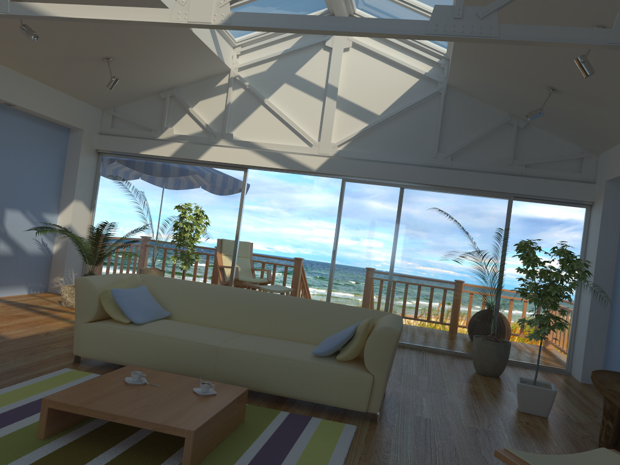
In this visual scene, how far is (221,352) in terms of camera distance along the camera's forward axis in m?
3.72

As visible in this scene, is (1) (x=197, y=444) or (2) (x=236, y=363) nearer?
(1) (x=197, y=444)

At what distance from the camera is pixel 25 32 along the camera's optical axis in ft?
15.4

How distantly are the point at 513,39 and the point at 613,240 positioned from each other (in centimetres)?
404

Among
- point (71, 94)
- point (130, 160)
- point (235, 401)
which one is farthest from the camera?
point (130, 160)

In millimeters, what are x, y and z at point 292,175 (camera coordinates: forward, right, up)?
(13495, -434, 1438)

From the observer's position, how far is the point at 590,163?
6187mm

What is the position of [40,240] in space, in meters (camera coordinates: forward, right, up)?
(6.87, -3.45, -0.10)

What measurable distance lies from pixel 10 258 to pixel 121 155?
6.46ft

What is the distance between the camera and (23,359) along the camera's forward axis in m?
3.94

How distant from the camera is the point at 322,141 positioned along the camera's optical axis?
682 centimetres

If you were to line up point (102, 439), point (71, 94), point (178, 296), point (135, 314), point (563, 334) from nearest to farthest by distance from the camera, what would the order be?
point (102, 439) → point (135, 314) → point (178, 296) → point (563, 334) → point (71, 94)

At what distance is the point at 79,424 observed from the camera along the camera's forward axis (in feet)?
9.35

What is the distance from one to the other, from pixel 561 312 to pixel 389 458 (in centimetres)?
218

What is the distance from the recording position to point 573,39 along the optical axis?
2.56m

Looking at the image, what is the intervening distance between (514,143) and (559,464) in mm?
4893

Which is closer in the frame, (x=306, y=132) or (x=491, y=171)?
(x=491, y=171)

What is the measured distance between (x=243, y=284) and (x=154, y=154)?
2386mm

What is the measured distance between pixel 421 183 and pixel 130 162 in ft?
13.0

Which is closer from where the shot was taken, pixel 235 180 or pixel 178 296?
pixel 178 296

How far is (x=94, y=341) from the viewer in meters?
3.91

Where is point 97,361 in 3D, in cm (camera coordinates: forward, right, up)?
(414, -164, -100)

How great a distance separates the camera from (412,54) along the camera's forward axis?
6.70 meters
